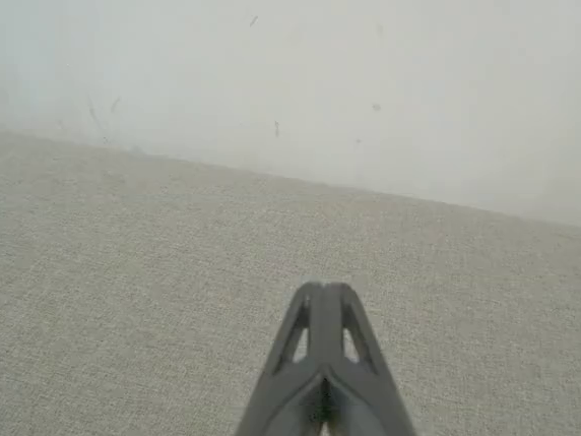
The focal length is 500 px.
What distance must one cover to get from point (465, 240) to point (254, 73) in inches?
13.58

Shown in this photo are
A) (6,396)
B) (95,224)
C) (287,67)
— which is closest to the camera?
(6,396)

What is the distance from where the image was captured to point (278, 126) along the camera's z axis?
0.660 meters

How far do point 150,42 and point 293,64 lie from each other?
185mm

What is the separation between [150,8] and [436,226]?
43.4 cm

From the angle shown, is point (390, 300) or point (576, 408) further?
point (390, 300)

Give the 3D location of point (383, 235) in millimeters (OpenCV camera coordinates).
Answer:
(79, 15, 425)

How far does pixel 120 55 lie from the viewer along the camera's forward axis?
2.194 feet

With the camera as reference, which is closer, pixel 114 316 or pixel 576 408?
pixel 576 408

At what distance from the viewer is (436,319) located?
1.086 feet

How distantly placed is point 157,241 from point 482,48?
401 millimetres

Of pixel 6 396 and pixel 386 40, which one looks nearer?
pixel 6 396

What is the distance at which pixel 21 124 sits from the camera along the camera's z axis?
2.543 feet

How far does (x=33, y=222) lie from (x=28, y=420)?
0.628 feet

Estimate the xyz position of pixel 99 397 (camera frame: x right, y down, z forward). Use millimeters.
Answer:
(-102, 96, 271)

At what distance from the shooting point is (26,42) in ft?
2.287

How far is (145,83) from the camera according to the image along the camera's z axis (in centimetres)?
68.2

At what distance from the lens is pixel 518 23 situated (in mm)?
516

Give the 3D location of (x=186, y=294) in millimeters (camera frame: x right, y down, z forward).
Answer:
(-69, 51, 339)

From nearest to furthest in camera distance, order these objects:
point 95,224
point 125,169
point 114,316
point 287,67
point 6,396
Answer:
point 6,396 < point 114,316 < point 95,224 < point 125,169 < point 287,67

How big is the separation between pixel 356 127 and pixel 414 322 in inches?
13.96

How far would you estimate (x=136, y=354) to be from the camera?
296mm

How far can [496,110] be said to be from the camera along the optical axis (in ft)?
1.875
